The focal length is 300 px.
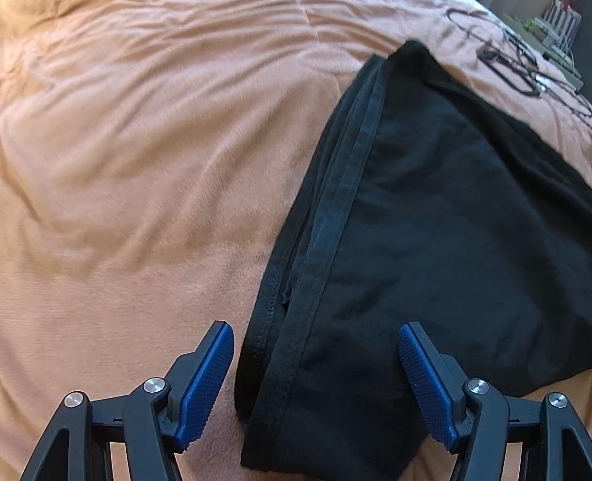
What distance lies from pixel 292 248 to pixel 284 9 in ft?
1.010

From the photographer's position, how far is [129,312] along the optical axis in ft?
0.414

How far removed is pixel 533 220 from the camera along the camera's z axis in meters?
0.167

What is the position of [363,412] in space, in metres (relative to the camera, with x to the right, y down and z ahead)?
(0.031, 0.081, 0.121)

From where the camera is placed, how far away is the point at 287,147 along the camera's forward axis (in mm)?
179

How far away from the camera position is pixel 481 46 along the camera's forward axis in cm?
34.7

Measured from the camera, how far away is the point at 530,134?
209mm

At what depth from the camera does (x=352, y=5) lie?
0.308 meters

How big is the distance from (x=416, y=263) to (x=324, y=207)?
5.9 centimetres

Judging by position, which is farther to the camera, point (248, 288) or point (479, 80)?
point (479, 80)

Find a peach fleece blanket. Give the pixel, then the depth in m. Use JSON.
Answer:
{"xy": [92, 162], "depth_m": 0.157}

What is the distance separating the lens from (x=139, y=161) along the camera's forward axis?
0.533ft

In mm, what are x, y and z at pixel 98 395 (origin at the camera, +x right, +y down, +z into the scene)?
(-96, 73, 104)

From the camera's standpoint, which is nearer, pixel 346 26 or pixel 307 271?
pixel 307 271

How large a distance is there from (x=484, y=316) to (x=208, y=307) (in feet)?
0.490

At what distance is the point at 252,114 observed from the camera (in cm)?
18.7

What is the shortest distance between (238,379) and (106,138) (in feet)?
0.573

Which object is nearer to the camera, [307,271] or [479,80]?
[307,271]
